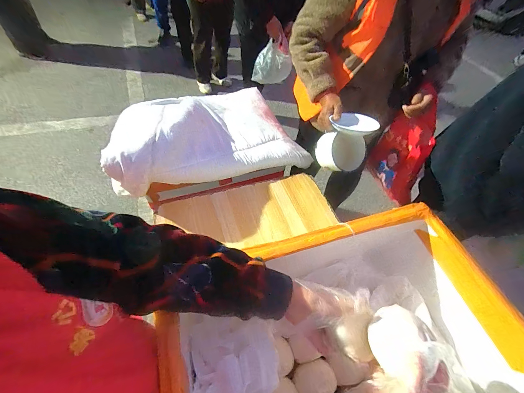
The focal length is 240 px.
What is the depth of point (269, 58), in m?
1.39
